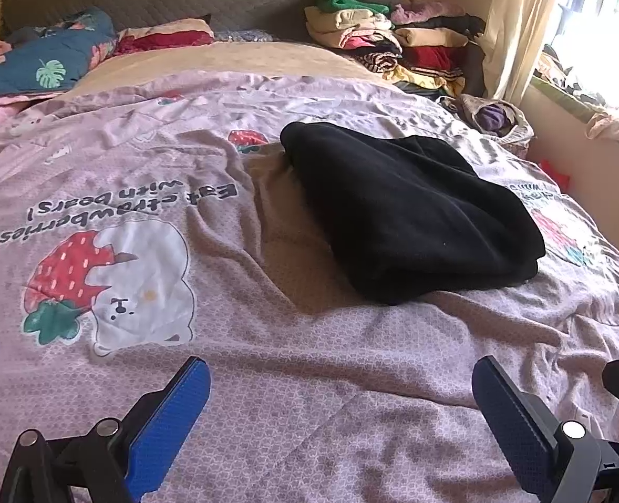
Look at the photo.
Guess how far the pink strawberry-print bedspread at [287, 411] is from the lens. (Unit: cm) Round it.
16

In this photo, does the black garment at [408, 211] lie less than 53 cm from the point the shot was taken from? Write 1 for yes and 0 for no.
1

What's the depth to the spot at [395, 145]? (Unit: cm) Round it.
33

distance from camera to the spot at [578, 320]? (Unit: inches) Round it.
9

